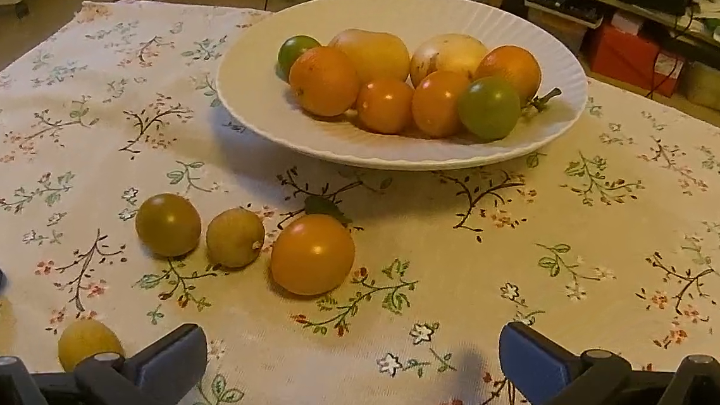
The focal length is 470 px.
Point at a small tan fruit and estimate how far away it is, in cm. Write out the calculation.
Position in the image: (235, 236)
Opposite edges: (235, 207), (235, 270)
Size in pixels = 270 - 207 = 63 px
Physical size: about 2.7 cm
Distance = focal length * physical size / size in pixels = 470 * 2.7 / 63 = 20.1 cm
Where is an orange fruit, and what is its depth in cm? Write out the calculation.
Position in the image: (311, 254)
Opposite edges: (305, 297), (320, 214)
Size in pixels = sqrt((320 - 305)^2 + (297 - 214)^2) = 84 px
Physical size: about 3.5 cm
Distance = focal length * physical size / size in pixels = 470 * 3.5 / 84 = 19.6 cm
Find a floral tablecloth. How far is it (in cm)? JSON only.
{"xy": [674, 270], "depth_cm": 20.2}
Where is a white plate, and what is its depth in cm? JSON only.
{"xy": [559, 66], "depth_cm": 25.3}
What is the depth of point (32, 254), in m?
0.203
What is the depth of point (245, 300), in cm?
19.4
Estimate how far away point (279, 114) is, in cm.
23.5
